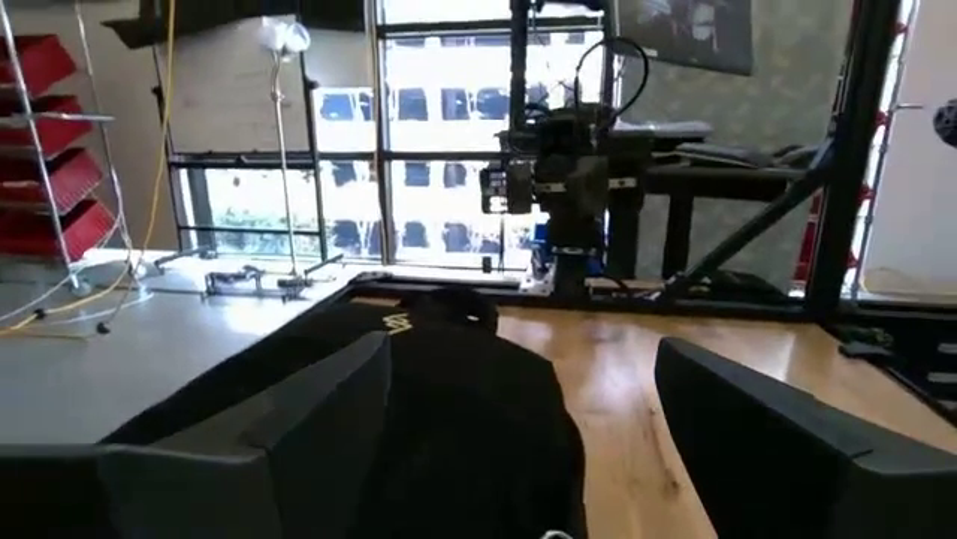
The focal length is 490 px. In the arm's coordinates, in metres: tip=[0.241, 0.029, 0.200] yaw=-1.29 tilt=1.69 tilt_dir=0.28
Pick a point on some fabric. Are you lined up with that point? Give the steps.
Fabric: at (476, 478)
Where the gripper would land if lowered vertically: below the image
Gap right in the image: about -0.016 m
Gap up in the image: about 0.136 m
Image right, in the arm's axes = (cos(yaw), sin(yaw)) = (cos(-1.29), sin(-1.29)) = (0.277, -0.961)
Image up, in the arm's axes = (-sin(yaw), cos(yaw)) = (0.961, 0.277)
Move = gap right * image right + gap up * image up = -0.016 * (0.277, -0.961) + 0.136 * (0.961, 0.277) = (0.126, 0.053) m
Target = tip + move = (0.241, 0.029) + (0.126, 0.053) = (0.367, 0.082) m
Distance to move = sqrt(0.126^2 + 0.053^2) = 0.137 m
Lined up (within 0.02 m)? 0.137 >= 0.02, so no
